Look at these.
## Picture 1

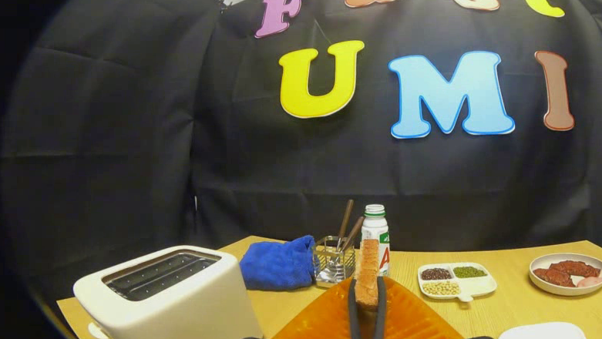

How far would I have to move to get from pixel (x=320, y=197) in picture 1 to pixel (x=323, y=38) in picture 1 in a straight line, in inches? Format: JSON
{"estimate_in": 25.1}

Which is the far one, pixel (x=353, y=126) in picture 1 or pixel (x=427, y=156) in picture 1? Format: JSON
{"estimate": "pixel (x=353, y=126) in picture 1"}

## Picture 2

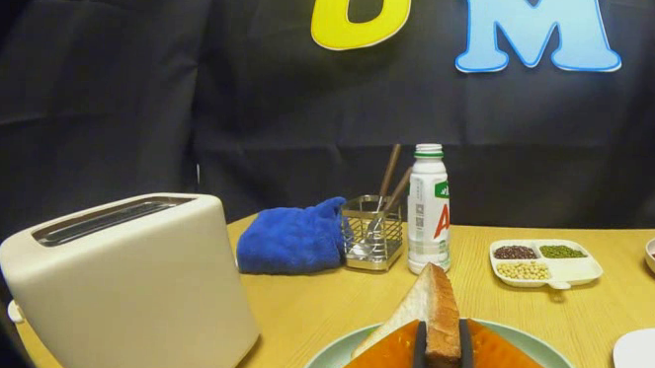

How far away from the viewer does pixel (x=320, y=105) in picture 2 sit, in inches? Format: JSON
{"estimate_in": 30.7}

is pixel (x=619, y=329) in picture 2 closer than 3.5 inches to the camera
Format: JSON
{"estimate": false}

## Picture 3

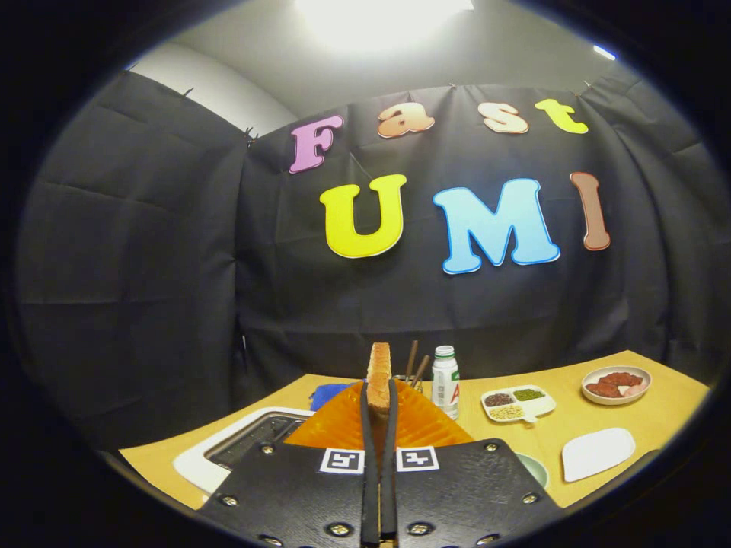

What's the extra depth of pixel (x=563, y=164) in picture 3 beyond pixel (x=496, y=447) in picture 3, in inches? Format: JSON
{"estimate_in": 19.4}

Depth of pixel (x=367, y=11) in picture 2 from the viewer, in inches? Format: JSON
{"estimate_in": 27.3}

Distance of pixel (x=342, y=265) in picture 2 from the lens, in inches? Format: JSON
{"estimate_in": 19.4}

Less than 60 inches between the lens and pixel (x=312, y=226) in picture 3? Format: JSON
{"estimate": true}

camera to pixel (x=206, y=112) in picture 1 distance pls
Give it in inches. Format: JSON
{"estimate_in": 39.5}

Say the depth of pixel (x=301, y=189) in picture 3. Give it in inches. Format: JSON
{"estimate_in": 35.3}

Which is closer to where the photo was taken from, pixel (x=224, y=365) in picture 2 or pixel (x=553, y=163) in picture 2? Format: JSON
{"estimate": "pixel (x=224, y=365) in picture 2"}

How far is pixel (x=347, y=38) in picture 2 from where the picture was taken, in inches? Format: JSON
{"estimate_in": 28.6}

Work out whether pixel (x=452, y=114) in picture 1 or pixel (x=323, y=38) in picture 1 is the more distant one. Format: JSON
{"estimate": "pixel (x=323, y=38) in picture 1"}

